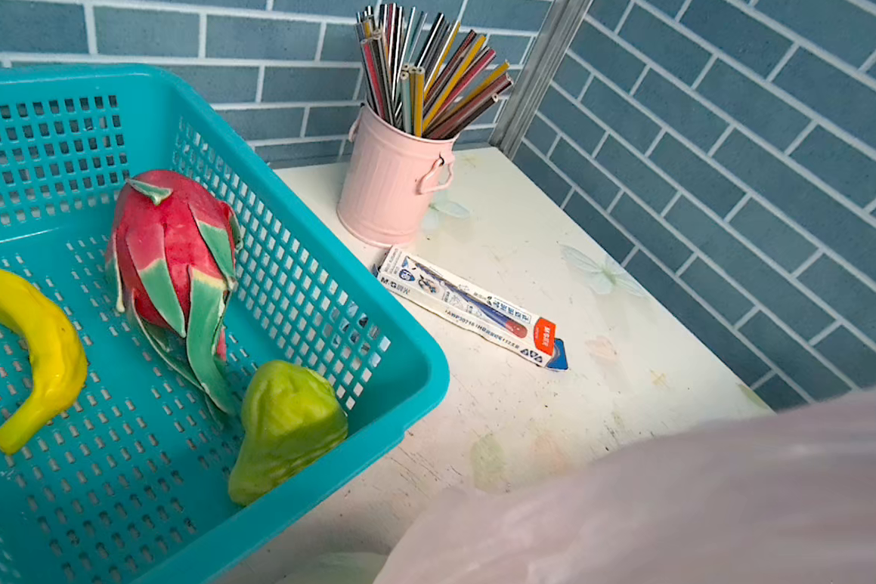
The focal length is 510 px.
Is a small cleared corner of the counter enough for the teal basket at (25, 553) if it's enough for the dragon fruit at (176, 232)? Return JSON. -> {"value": "no"}
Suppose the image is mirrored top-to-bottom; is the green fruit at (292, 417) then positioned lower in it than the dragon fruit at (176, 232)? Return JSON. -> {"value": "no"}
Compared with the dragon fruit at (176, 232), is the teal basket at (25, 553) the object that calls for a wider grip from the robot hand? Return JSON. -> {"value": "yes"}
